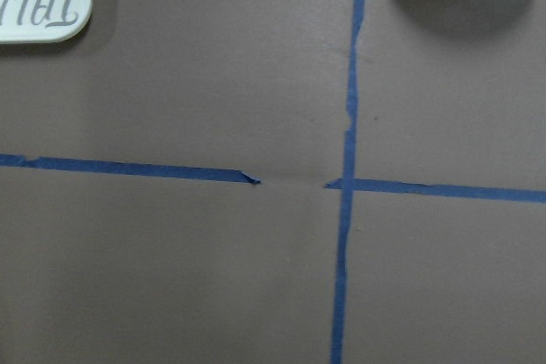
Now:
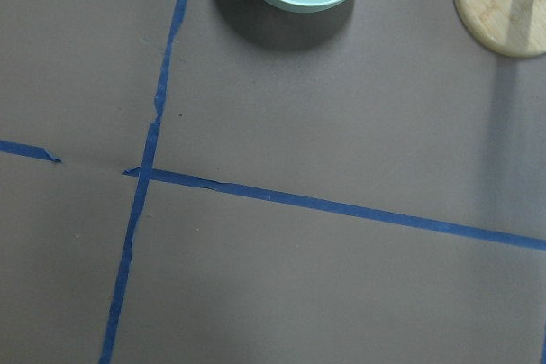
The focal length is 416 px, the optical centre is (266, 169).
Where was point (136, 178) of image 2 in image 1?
[339, 191]
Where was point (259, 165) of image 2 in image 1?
[465, 162]
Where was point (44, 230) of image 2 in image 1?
[253, 256]
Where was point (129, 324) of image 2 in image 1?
[354, 348]
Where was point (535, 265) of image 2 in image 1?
out of view
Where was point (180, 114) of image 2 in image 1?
[375, 118]
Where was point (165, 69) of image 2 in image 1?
[353, 72]
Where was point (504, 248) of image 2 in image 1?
out of view
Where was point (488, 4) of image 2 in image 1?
out of view
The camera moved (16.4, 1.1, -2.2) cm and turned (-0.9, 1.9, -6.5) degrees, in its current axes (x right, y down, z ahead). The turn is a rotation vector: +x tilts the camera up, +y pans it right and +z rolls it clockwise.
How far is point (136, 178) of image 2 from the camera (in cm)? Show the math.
Same point in image 1: (339, 191)
Lens distortion: small
Corrected for the turn = (339, 191) rotated by (0.9, -1.9, 6.5) degrees = (322, 192)
Parallax in x = 322 - 136 = 186 px
Pixels from centre = 322 - 266 = 56 px
Depth = (focal length · move right - pixels from centre · move ahead) / parallax = (416 · 16.4 - 56 · (-2.2)) / 186 = (6822.4 - (-123.2)) / 186 = 6945.6 / 186 = 37.3 cm
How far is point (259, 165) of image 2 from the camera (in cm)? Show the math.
Same point in image 1: (465, 162)
Lens distortion: small
Corrected for the turn = (465, 162) rotated by (0.9, -1.9, 6.5) degrees = (448, 177)
Parallax in x = 448 - 259 = 189 px
Pixels from centre = 448 - 266 = 182 px
Depth = (focal length · move right - pixels from centre · move ahead) / parallax = (416 · 16.4 - 182 · (-2.2)) / 189 = (6822.4 - (-400.4)) / 189 = 7222.8 / 189 = 38.2 cm
